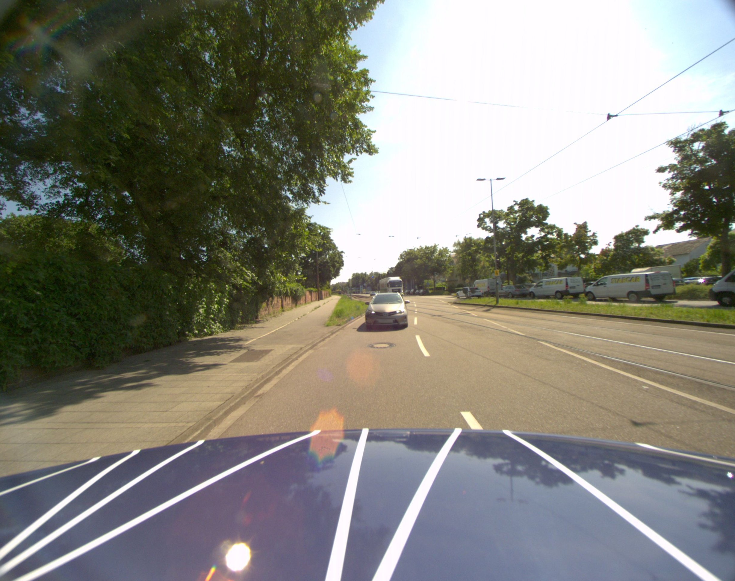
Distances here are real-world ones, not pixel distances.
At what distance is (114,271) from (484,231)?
38272 mm

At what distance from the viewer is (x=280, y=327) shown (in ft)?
42.1

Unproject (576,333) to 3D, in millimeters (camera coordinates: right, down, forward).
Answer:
(6820, 1398, 8973)

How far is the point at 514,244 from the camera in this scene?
38.1m

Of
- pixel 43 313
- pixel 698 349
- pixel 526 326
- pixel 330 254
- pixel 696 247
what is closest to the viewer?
pixel 43 313

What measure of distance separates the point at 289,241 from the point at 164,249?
3706 millimetres

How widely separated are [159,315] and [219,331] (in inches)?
141

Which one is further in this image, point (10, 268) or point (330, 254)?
point (330, 254)

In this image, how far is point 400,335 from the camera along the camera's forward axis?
992 centimetres

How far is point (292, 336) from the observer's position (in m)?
10.0

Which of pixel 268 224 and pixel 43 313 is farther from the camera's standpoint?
pixel 268 224

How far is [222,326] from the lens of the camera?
11.8 metres

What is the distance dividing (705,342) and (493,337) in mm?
4820

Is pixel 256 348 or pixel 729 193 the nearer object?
pixel 256 348

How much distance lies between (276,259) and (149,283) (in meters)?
3.54

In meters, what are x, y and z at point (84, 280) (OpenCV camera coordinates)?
(-5.78, -0.21, 5.55)

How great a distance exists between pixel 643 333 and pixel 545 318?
15.2ft

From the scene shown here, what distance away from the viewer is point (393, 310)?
11.9 m

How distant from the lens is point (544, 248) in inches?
1252

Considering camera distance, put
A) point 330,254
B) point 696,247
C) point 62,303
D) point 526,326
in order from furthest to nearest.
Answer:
point 696,247 > point 330,254 > point 526,326 > point 62,303

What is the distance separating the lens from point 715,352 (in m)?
6.00

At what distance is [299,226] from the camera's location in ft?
27.2

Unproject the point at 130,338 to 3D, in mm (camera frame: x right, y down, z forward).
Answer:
(-5722, 1160, 6559)
